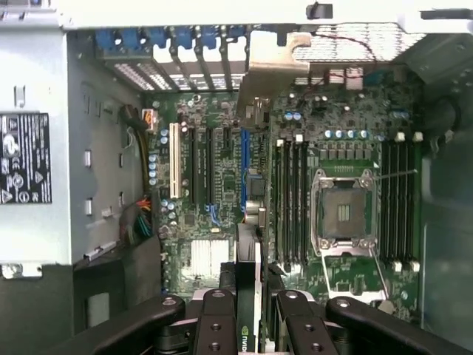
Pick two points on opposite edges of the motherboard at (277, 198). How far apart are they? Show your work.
Actual size: about 30.2 cm
Opposite edges: (160, 200), (418, 196)
Apparent size = sqrt((418 - 160)^2 + (200 - 196)^2) = 258 px
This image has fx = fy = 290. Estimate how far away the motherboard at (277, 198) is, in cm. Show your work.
Distance from the camera = focal length * actual size / apparent size = 290 * 30.2 / 258 = 33.9 cm
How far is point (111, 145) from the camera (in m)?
0.271
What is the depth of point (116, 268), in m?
0.230
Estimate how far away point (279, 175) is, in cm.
34.2
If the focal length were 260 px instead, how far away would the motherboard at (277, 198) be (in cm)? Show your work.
Distance from the camera = focal length * actual size / apparent size = 260 * 30.2 / 258 = 30.4 cm
